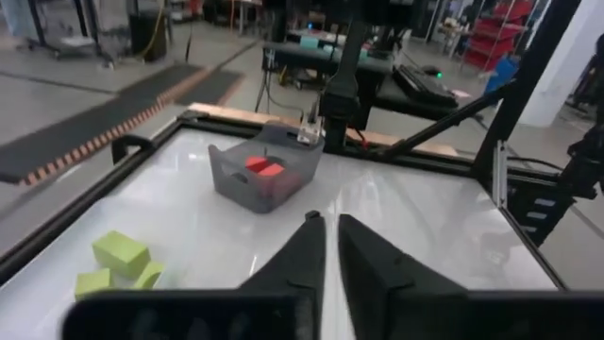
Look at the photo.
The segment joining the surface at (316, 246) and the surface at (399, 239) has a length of 18.0 in.
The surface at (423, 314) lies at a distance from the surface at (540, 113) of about 169.9 in.
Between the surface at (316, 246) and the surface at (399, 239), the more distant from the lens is the surface at (399, 239).
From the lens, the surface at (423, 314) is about 1.8 in away.
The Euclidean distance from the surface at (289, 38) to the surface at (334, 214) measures 32.7 in.
